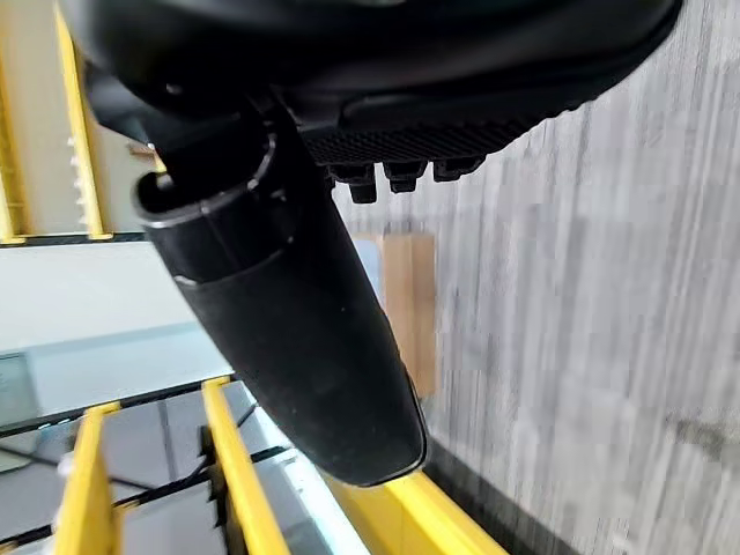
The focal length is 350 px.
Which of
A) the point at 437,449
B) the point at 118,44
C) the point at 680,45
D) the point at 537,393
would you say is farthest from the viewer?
the point at 437,449

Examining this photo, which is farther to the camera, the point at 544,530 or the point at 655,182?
the point at 544,530

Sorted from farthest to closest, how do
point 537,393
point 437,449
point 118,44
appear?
point 437,449 → point 537,393 → point 118,44

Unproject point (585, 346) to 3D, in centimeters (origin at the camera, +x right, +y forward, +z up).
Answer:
(44.8, 72.3, -12.1)

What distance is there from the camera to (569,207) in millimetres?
721

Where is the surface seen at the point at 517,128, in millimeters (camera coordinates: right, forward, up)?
(26, 61, 28)

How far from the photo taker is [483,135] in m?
0.063

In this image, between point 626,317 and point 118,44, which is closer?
point 118,44

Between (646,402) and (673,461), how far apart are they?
0.334 ft

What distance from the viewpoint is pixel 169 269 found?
59 millimetres

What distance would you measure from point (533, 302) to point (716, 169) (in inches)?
15.30

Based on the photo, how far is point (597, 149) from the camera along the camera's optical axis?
663 millimetres

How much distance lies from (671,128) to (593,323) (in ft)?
1.175

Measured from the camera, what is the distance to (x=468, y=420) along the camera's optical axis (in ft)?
3.396

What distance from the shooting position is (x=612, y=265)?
66.2 cm

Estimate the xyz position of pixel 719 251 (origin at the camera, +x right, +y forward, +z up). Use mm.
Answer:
(531, 524, 55)

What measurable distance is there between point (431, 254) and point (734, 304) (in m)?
0.666

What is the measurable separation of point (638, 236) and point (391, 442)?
2.373 ft

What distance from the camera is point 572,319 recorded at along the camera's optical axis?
73.9cm

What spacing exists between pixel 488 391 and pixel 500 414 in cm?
6.4

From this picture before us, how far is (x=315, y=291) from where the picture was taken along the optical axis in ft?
0.207

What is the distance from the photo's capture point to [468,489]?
105.4cm
